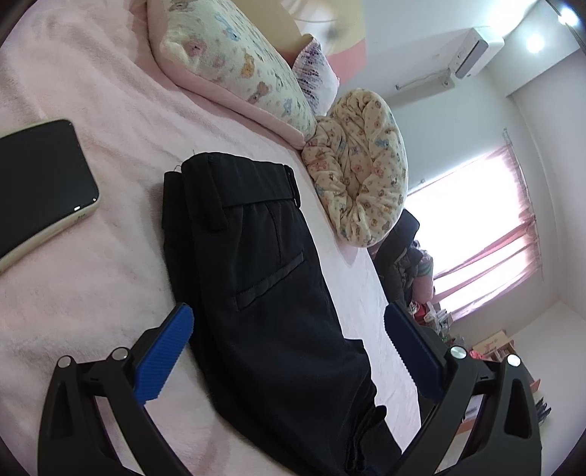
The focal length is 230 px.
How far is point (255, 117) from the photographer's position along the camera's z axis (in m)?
0.392

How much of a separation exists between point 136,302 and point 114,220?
0.169 feet

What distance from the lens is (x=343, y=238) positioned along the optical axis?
700 mm

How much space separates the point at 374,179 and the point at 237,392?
67.8 centimetres

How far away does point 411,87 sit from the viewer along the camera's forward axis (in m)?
1.952

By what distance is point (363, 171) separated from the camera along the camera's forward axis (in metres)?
0.694

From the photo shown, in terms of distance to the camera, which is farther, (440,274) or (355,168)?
(440,274)

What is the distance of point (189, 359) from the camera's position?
0.120m

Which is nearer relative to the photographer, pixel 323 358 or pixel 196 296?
pixel 196 296

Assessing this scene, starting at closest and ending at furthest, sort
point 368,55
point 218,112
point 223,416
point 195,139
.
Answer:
point 223,416, point 195,139, point 218,112, point 368,55

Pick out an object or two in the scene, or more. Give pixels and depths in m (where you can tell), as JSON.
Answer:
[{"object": "dark phone", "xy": [32, 189]}, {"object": "black pants", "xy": [260, 280], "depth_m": 0.174}, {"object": "pink bedspread", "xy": [81, 280]}, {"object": "bear-print pillow", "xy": [229, 65], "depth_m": 0.224}, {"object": "rolled printed quilt", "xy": [362, 171], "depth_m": 0.696}]

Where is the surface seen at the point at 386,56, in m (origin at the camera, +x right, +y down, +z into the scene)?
(0.690, -1.334, 1.218)

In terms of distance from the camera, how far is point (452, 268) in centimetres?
209.8

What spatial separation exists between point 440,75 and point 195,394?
3.085m

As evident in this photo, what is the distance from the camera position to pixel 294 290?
8.96 inches

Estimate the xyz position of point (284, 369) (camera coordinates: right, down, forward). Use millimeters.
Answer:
(-6, 101, 159)

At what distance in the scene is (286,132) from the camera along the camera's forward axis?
53.1cm

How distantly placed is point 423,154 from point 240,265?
262.4 centimetres
